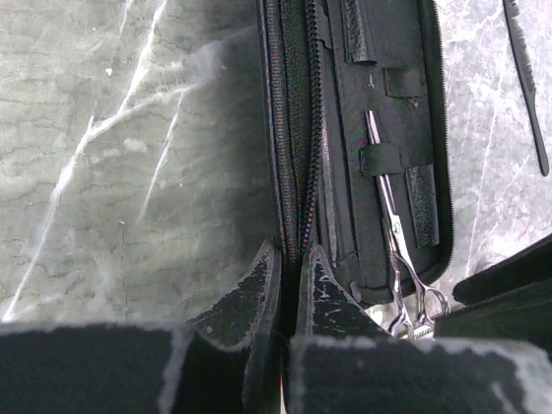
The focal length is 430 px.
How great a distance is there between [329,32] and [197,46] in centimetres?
8.1

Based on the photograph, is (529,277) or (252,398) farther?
(529,277)

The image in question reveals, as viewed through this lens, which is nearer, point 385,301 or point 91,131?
point 91,131

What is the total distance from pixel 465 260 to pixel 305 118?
24.3cm

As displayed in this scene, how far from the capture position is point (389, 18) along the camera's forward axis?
26.1 centimetres

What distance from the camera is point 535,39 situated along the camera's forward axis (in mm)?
443

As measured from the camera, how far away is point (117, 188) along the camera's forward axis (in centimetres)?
16.9

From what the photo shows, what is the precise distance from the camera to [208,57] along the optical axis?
7.66 inches

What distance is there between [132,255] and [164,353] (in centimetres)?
14.6

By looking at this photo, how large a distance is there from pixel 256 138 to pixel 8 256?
11.1cm

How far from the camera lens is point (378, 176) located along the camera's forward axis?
0.248 metres

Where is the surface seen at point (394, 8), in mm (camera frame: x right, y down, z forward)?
(77, -128, 265)

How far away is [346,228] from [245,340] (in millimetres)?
174

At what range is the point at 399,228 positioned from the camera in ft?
0.851

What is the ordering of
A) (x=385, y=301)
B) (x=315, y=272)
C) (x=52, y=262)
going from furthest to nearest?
1. (x=385, y=301)
2. (x=52, y=262)
3. (x=315, y=272)

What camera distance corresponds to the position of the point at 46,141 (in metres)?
0.155

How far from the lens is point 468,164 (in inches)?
13.32

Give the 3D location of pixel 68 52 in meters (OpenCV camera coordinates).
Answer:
(-0.075, -0.056, 0.160)

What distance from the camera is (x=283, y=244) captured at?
0.132 meters

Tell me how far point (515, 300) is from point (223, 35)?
7.22 inches

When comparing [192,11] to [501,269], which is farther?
[501,269]

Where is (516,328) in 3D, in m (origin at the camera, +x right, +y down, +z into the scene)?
(0.114, 0.058, 0.191)

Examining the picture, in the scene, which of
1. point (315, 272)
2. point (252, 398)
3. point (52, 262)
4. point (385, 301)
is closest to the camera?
point (252, 398)
